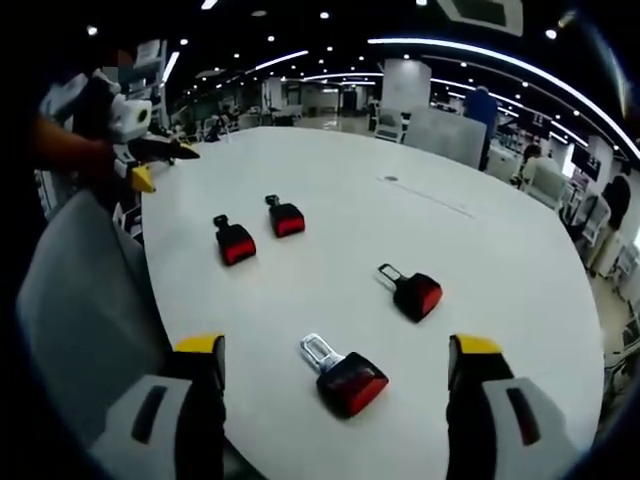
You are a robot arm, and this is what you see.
From the camera's point of view, how much farther is point column 206, row 108 than point column 263, row 199?
1. 1.81m 2. 3.97m 3. 8.73m 4. 19.19m
Answer:
2
Range to point column 343, row 364?
1. 0.16m 2. 0.10m
Answer:
1
What's the difference between how far point column 255, row 87 is and how far point column 413, row 114 is from the camera?
1. 2.70m 2. 3.82m
Answer:
2
Let me check the distance from point column 187, row 115 to point column 263, row 199.
1. 0.97m 2. 1.80m 3. 3.37m 4. 6.29m
Answer:
4
what depth is point column 249, row 80 at
1. 4.67m 2. 2.15m
Answer:
1
I'd like the distance from the camera to point column 187, row 115.
1. 13.47m 2. 2.24m 3. 7.41m 4. 4.08m
Answer:
4
